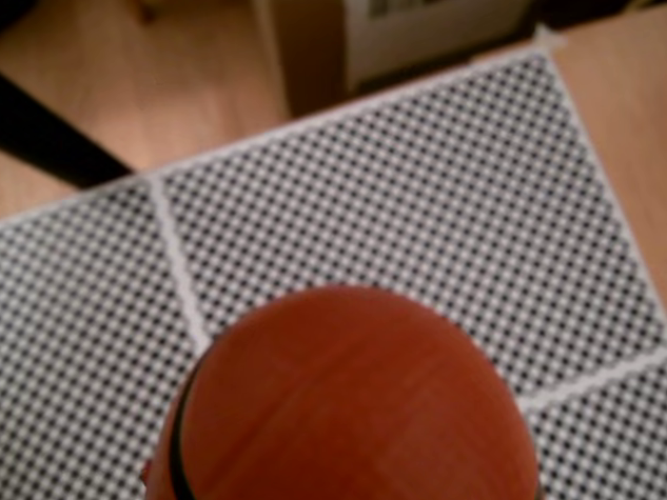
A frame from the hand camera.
Operator: Please compute the straight-line distance between the spot at pixel 654,282 and the spot at pixel 574,370.
Options: 3.8cm | 18.1cm | 8.3cm
Robot: 8.3cm
Operator: Please tell me the depth of the spot at pixel 545,192 as seen from the camera.
Options: 129.0cm | 23.9cm | 41.9cm | 73.5cm
Robot: 23.9cm
Operator: Report the depth value at the spot at pixel 567,454.
Options: 104.7cm | 22.1cm | 10.2cm | 48.1cm
Robot: 22.1cm
